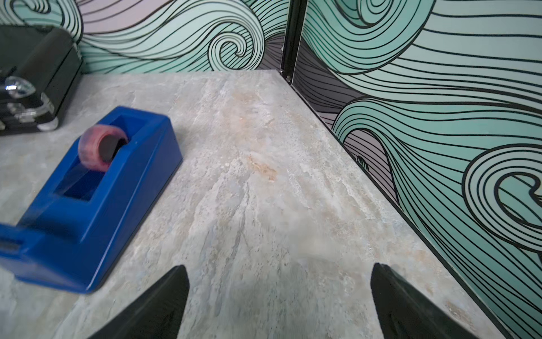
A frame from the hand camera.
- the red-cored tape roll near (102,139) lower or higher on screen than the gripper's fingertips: higher
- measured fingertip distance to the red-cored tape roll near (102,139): 18.7 cm
